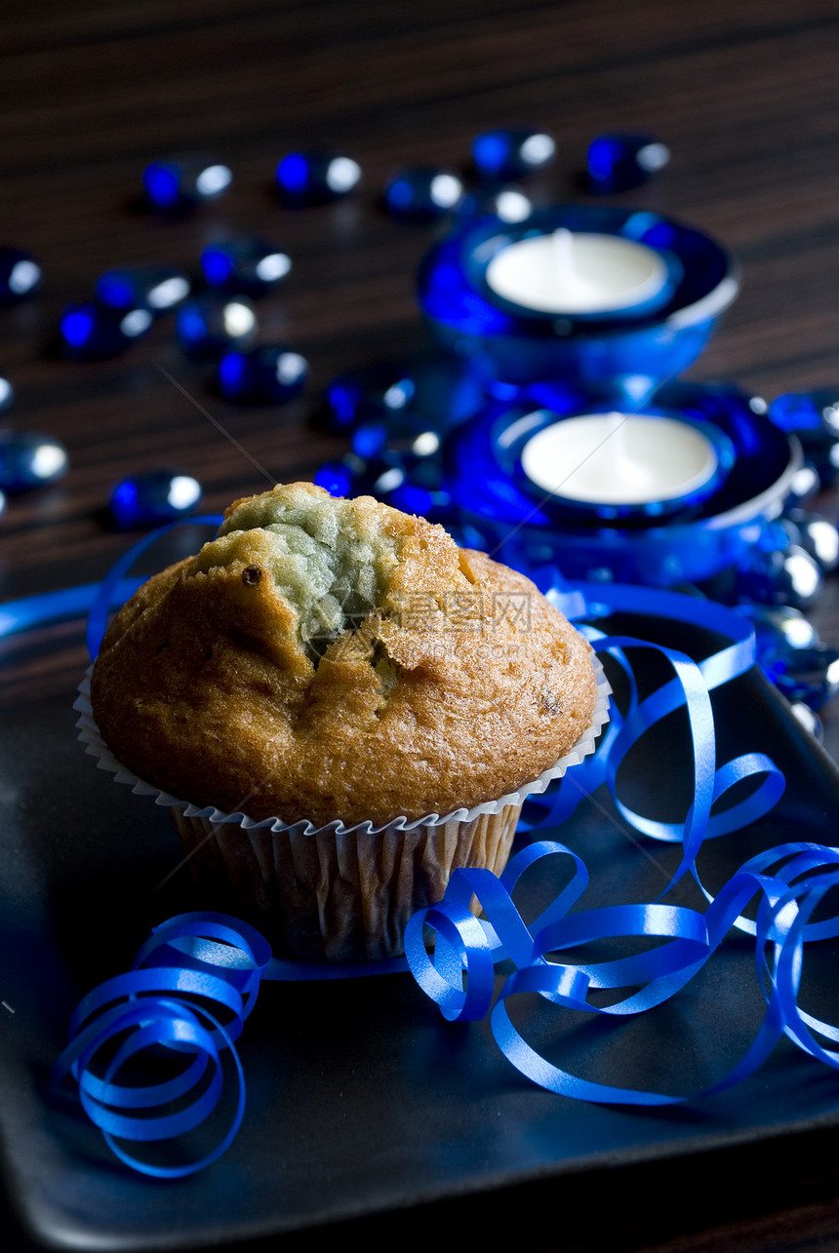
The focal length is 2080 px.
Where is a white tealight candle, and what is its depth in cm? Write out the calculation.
Pixel: (619, 458)
Edges: (522, 458), (717, 458)
Apparent span = 717 - 522 = 195 px
Actual span ≈ 3.9 cm
Distance from the camera = focal length · actual span / apparent span = 2080 · 3.9 / 195 = 41.6 cm
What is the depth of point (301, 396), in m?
0.480
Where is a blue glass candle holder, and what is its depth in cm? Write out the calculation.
Pixel: (620, 528)
Edges: (451, 487), (789, 489)
Apparent span = √((789 - 451)² + (489 - 487)²) = 338 px
Actual span ≈ 6.5 cm
Distance from the camera = focal length · actual span / apparent span = 2080 · 6.5 / 338 = 40.0 cm
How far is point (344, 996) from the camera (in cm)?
31.8
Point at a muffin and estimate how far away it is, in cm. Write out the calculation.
Pixel: (339, 713)
Edges: (91, 690), (583, 732)
Apparent span = √((583 - 91)² + (732 - 690)²) = 494 px
Actual span ≈ 7.6 cm
Distance from the camera = focal length · actual span / apparent span = 2080 · 7.6 / 494 = 32.0 cm
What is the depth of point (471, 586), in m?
0.327
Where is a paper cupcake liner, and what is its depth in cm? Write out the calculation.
Pixel: (338, 857)
Edges: (191, 865), (510, 846)
Apparent span = √((510 - 191)² + (865 - 846)²) = 320 px
Actual span ≈ 5.0 cm
Distance from the camera = focal length · actual span / apparent span = 2080 · 5.0 / 320 = 32.5 cm
